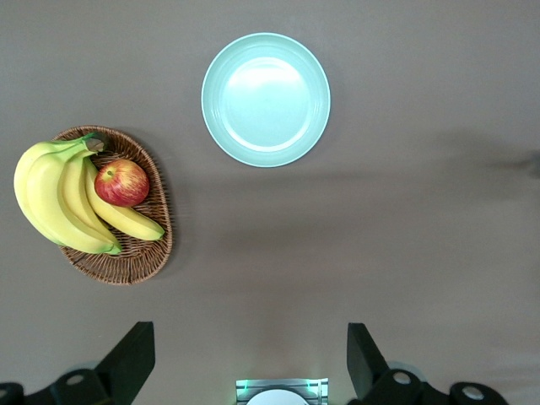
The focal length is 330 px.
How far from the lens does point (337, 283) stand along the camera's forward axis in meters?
0.617

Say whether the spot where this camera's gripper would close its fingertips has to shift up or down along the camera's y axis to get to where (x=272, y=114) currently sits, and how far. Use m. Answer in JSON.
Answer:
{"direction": "up", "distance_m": 0.210}

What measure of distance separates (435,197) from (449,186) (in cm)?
2.8

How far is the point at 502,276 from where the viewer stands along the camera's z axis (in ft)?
2.000

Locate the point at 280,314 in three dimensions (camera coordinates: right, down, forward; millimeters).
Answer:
(15, 211, 638)

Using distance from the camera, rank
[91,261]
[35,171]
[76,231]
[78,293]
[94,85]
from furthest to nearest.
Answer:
[78,293] > [91,261] > [94,85] > [76,231] > [35,171]

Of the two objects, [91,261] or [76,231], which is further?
[91,261]

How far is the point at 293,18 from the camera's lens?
489 millimetres

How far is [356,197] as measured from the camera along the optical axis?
0.568m

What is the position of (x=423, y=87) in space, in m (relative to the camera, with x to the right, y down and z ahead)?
(0.239, -0.188, 0.514)

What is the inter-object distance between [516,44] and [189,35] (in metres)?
0.499

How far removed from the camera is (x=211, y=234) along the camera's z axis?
23.27 inches

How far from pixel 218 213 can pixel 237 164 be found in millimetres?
94

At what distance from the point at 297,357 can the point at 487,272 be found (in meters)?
0.402

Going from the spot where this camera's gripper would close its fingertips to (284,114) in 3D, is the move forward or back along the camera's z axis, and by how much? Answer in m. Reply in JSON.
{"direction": "forward", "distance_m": 0.361}

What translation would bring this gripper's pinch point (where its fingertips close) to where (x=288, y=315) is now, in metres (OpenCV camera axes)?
(0.041, 0.151, 0.475)

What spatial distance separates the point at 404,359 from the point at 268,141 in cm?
52.0

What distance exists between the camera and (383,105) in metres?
0.523

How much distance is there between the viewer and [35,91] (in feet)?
1.715

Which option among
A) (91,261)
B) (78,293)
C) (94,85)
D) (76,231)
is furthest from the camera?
(78,293)

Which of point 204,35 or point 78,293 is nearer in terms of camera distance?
point 204,35

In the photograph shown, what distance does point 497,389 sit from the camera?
0.687 meters

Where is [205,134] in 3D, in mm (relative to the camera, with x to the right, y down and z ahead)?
(-111, -118, 539)

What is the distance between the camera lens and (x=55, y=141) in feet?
1.553

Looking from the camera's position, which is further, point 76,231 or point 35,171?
point 76,231

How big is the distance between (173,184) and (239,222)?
0.131 metres

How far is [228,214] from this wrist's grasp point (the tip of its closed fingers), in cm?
42.3
